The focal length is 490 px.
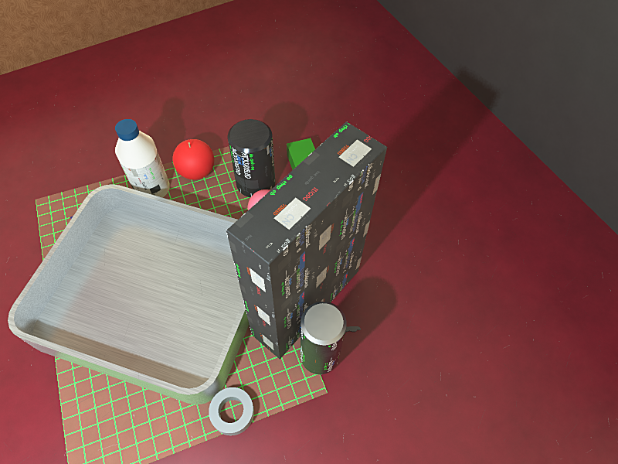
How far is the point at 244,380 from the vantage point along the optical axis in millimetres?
658

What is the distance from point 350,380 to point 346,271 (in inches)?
5.79

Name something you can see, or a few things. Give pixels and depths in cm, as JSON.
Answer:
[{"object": "bin", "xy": [139, 295], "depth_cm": 71.6}, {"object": "bottle", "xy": [140, 159], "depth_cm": 71.8}, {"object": "can", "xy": [252, 156], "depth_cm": 71.6}]

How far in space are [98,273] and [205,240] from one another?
0.537ft

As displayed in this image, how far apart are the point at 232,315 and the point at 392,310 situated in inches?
9.14

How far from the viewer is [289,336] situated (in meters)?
0.640

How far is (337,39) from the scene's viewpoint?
1022mm

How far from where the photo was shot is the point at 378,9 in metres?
1.077

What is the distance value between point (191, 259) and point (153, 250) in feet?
0.202

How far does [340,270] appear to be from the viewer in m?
0.649

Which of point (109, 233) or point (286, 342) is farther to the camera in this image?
point (109, 233)

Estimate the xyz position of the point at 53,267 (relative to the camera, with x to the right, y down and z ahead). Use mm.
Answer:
(-364, 51, 697)

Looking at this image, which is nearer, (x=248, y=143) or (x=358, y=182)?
(x=358, y=182)

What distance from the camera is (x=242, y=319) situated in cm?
65.3

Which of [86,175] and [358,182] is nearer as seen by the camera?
[358,182]

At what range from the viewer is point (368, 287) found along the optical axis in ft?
2.407

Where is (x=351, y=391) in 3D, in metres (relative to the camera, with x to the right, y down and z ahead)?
(0.057, 0.213, 0.655)

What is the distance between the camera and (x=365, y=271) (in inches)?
29.43
